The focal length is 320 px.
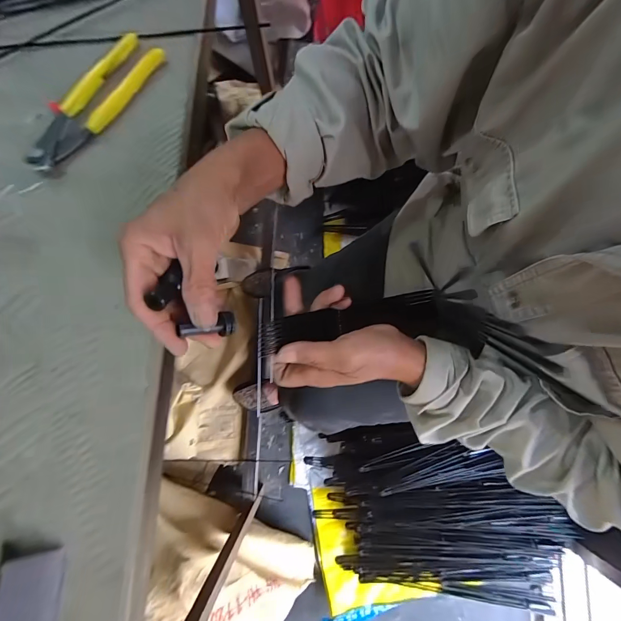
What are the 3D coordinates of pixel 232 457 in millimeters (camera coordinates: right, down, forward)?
(-220, 415, 900)

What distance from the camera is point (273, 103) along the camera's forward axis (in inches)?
9.97

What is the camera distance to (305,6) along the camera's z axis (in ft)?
3.64

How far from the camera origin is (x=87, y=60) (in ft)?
1.10

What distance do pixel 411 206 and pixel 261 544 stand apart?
873 millimetres

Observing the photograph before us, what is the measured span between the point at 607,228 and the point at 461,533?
97.8cm

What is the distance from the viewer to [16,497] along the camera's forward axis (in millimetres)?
252

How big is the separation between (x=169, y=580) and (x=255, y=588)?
0.26 m

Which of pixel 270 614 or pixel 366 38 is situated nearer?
pixel 366 38

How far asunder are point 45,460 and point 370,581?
988 mm

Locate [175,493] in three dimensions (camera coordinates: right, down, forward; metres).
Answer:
(-0.312, 0.422, 0.735)

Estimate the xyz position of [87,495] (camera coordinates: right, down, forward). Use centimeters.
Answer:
(-17.5, 14.5, 25.0)

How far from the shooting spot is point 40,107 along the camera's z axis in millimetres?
328

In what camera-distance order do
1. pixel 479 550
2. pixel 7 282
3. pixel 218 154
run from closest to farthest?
pixel 218 154 → pixel 7 282 → pixel 479 550

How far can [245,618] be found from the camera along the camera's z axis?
652 millimetres

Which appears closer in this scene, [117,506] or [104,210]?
[117,506]

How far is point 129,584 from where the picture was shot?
0.783 feet

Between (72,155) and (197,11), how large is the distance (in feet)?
0.71

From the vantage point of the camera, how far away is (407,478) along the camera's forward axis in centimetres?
80.0

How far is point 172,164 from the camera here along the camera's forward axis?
30.3 cm

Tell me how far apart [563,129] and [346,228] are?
96.1cm

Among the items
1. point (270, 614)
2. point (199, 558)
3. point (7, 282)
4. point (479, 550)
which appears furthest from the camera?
point (479, 550)
